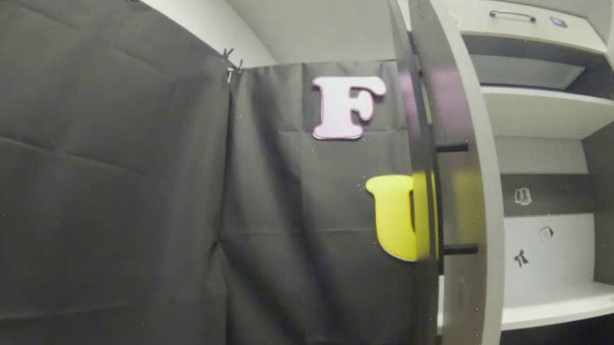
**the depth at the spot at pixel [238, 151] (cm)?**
115 cm

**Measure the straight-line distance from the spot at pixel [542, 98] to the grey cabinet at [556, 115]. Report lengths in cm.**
11 cm

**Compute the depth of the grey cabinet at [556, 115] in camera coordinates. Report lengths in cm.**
52 cm

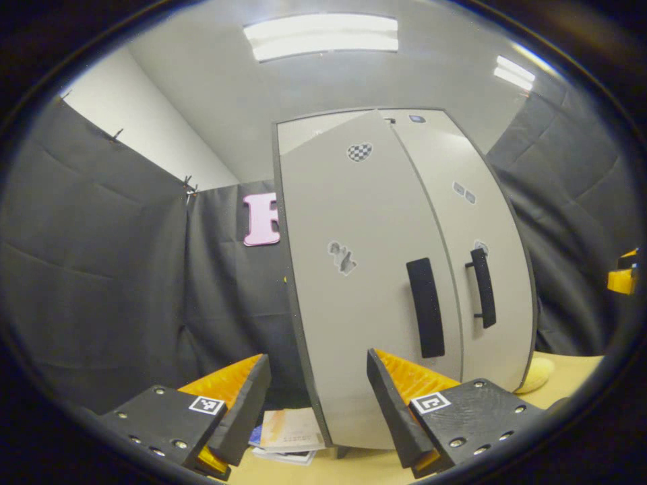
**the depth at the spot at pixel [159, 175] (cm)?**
88 cm

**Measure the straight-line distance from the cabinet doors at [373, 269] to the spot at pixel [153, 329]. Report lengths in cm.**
87 cm

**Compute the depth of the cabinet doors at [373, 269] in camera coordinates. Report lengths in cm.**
33 cm

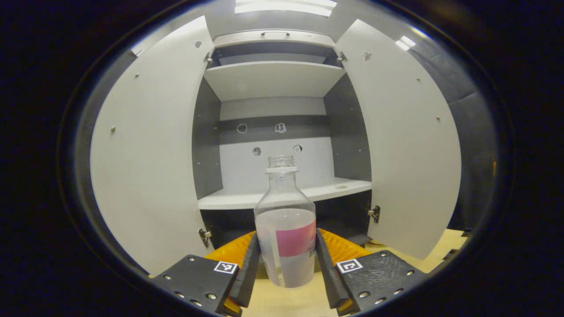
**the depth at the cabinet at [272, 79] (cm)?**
45 cm

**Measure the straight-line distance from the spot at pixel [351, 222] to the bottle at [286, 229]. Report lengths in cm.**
46 cm

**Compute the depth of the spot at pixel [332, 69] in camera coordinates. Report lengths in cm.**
38 cm

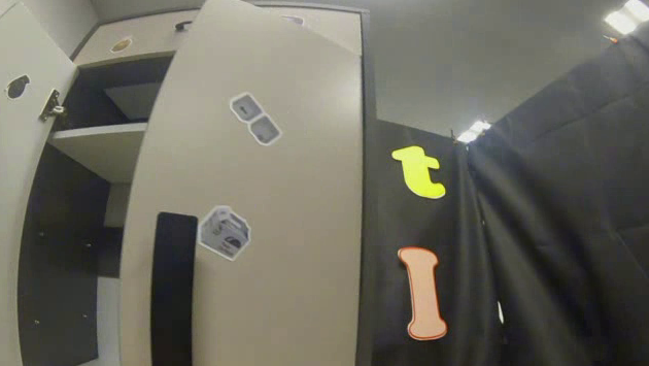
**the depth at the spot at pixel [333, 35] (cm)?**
52 cm

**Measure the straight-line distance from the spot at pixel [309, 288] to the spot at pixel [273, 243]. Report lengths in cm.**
6 cm

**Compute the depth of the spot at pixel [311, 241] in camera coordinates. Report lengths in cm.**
34 cm

